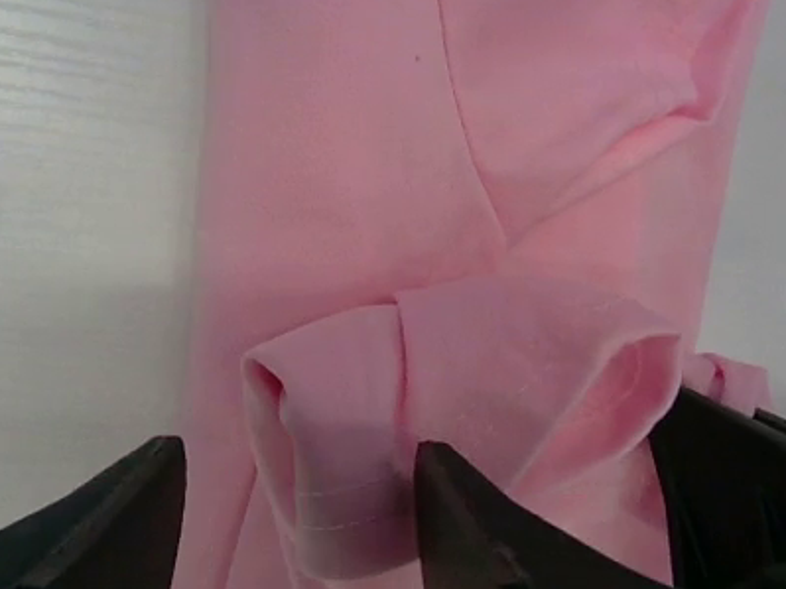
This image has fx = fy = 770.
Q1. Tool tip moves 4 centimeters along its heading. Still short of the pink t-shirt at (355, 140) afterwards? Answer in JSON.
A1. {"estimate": true}

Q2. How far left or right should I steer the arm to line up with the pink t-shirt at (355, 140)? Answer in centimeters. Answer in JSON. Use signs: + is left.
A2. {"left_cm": -1.2}

